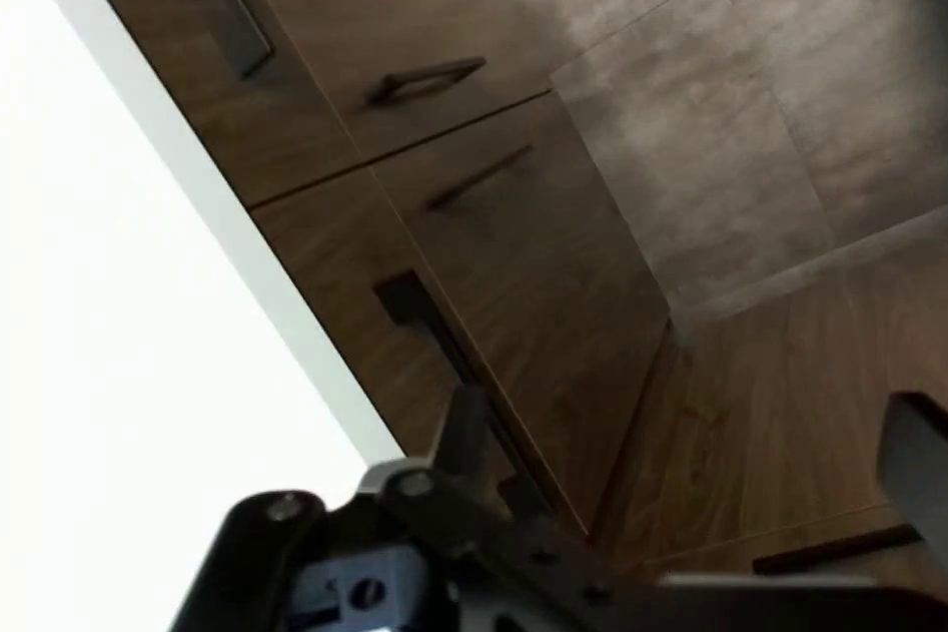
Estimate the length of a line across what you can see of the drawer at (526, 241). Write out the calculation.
Physical size ≈ 37.9 cm
Opposite edges: (463, 128), (628, 422)
Apparent size = √((628 − 463)² + (422 − 128)²) = 337 px
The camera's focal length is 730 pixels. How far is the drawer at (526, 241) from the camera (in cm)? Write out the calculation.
Distance from the camera = focal length × physical size / apparent size = 730 × 37.9 / 337 = 82.1 cm
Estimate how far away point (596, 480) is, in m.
0.735
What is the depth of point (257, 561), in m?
0.096
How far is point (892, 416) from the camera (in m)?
0.155
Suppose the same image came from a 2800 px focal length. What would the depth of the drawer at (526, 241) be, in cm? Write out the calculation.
Distance from the camera = focal length × physical size / apparent size = 2800 × 37.9 / 337 = 314.9 cm
